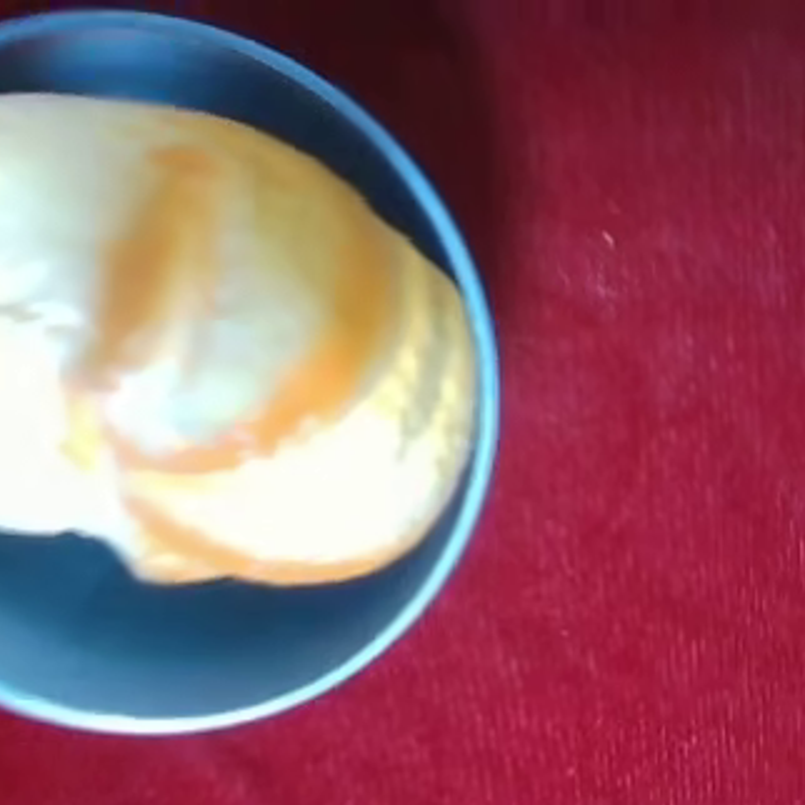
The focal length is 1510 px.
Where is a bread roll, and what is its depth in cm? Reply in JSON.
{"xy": [121, 323], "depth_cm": 21.3}
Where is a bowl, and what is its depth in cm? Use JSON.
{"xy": [36, 626], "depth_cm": 26.7}
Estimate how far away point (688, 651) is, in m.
0.326
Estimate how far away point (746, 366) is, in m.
0.311
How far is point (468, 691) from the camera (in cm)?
32.2
